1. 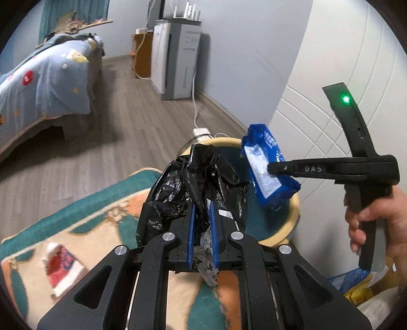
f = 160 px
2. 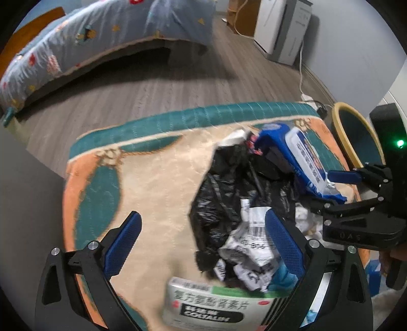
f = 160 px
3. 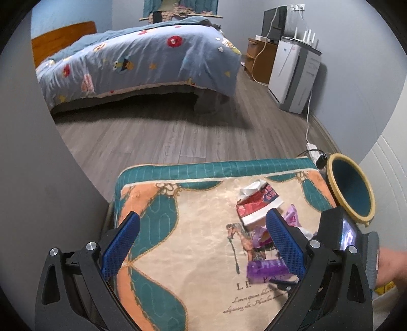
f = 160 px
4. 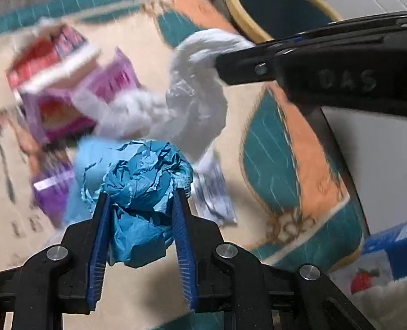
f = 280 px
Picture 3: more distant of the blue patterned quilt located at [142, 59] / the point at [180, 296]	The blue patterned quilt located at [142, 59].
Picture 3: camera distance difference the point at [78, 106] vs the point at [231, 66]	17.9 centimeters.
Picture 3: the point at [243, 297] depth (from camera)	19.3 centimeters.
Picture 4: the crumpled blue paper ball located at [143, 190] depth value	11.7 centimeters.
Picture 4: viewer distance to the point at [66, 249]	7.3 centimeters.
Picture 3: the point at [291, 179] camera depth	34.4 centimeters.
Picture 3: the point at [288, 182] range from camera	34.1 centimeters.
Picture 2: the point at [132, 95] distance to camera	61.4 centimeters.
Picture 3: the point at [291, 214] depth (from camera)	26.5 centimeters.
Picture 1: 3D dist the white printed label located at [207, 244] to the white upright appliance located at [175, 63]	106.6 centimeters.
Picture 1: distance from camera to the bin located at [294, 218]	24.8 centimeters.
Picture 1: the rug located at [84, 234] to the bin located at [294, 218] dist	37.7 centimeters.
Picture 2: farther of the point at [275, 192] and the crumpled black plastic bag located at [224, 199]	The point at [275, 192].
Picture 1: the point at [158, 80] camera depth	100.1 centimeters.
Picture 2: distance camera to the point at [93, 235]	15.7 centimeters.
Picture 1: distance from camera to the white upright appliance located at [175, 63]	85.6 centimeters.
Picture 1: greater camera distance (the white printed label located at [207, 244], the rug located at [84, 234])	The rug.
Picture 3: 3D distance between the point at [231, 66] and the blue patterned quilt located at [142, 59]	48.5 centimeters.
